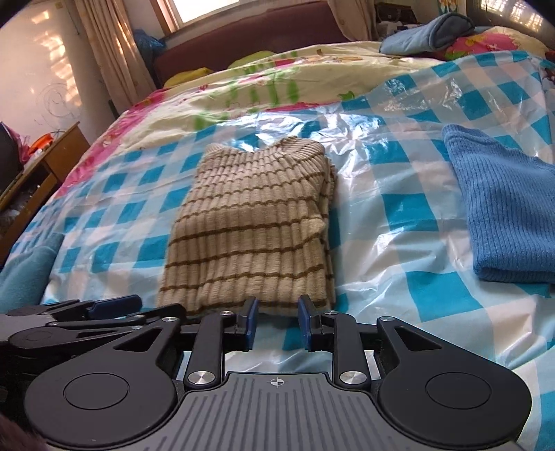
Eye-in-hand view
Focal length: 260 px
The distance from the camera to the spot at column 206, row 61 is 171 centimeters.
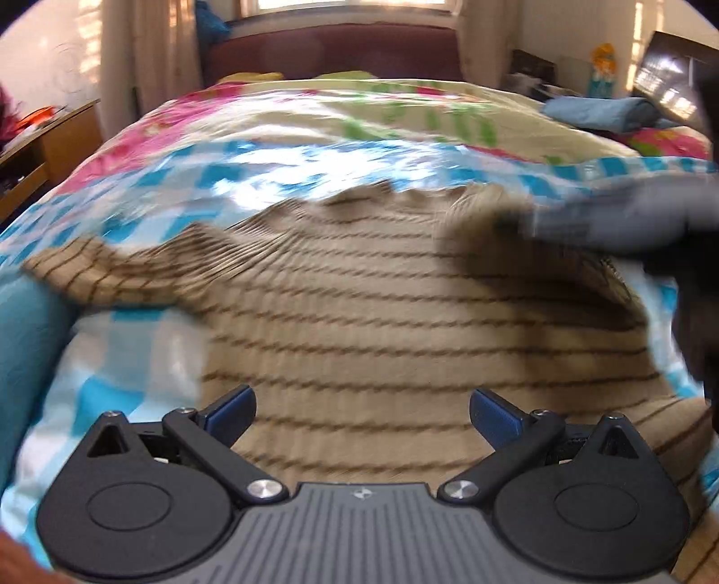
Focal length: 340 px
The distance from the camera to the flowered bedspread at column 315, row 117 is 55 centimeters.
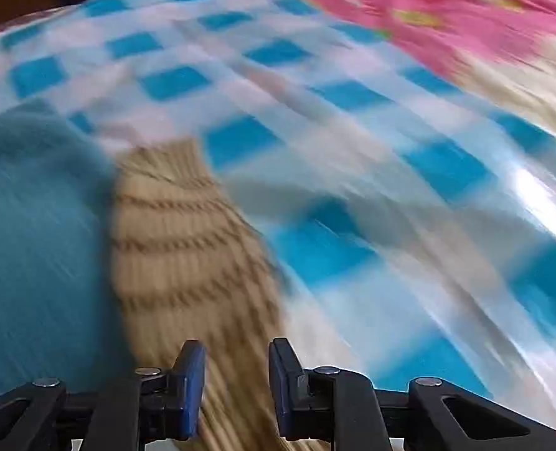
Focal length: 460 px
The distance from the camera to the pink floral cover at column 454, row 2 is 60 centimeters.
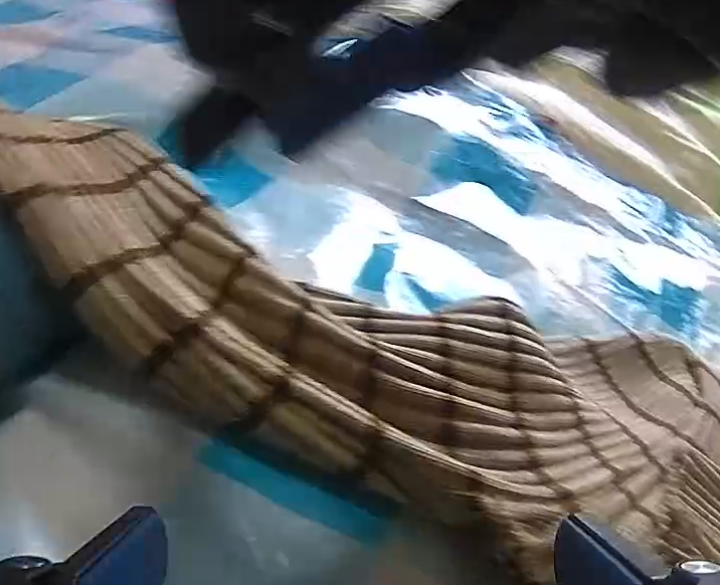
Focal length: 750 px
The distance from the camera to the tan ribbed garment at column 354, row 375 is 22 centimeters.
